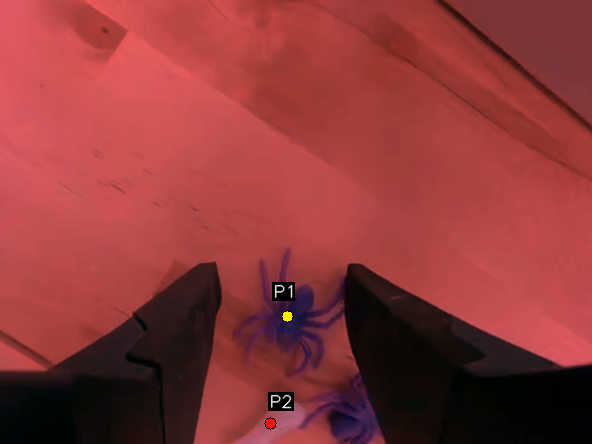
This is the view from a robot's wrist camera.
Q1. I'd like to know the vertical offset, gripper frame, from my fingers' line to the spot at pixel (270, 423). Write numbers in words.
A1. down by three centimetres

